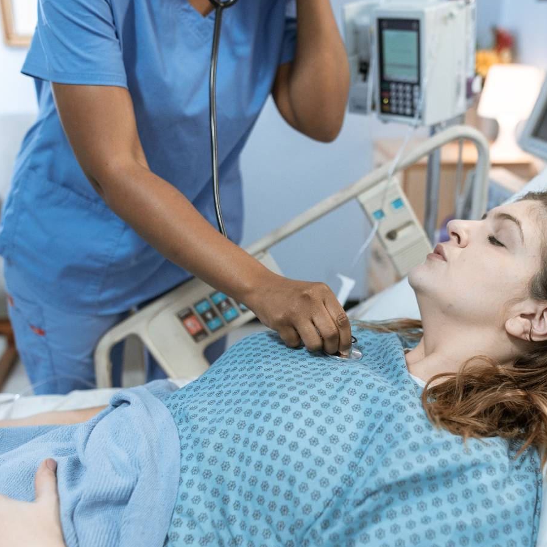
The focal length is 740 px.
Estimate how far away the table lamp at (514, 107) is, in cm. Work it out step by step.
Opposite edges: (516, 63), (495, 164)
Physical size ≈ 35.7 cm
Apparent size = √((516 - 495)² + (164 - 63)²) = 103 px
Distance from the camera = focal length · physical size / apparent size = 740 · 35.7 / 103 = 256.5 cm
